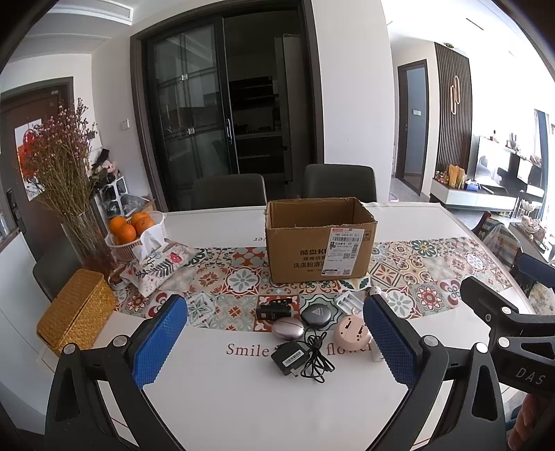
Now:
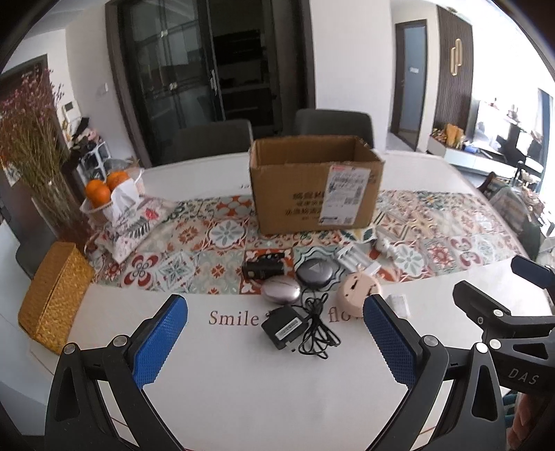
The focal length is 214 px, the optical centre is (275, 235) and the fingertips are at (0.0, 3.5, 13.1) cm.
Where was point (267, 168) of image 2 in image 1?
[280, 230]
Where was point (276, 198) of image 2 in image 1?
[287, 254]
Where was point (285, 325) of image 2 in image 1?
[290, 355]
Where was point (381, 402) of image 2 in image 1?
[369, 419]
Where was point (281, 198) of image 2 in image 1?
[290, 254]
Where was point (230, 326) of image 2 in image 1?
[244, 356]
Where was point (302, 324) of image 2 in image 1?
[304, 355]
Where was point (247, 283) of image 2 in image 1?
[259, 323]
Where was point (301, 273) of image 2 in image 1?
[305, 316]
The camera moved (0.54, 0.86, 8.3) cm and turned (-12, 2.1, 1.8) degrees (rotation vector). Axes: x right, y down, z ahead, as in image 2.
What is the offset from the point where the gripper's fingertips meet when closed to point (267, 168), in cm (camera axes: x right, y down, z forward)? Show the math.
In image 1: (280, 230)
Lens distortion: too large to triangulate
Estimated depth ≈ 33.7 cm
Right of the camera ≈ -1.2 cm
Down from the camera ≈ -11.0 cm
Offset = (right, down, depth) − fingertips = (-1.2, -11.0, 33.7) − (0.0, 3.5, 13.1) = (-1.2, -14.5, 20.6) cm
If I closed now, would that point be between the fingertips? no
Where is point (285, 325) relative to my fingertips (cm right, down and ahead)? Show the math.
In image 1: (290, 355)
Lens distortion: too large to triangulate
Estimated depth ≈ 27.3 cm
Right of the camera ≈ 1.4 cm
Down from the camera ≈ 12.2 cm
Offset = (right, down, depth) − fingertips = (1.4, 12.2, 27.3) − (0.0, 3.5, 13.1) = (1.4, 8.7, 14.2) cm
If I closed now, would that point be between the fingertips? no
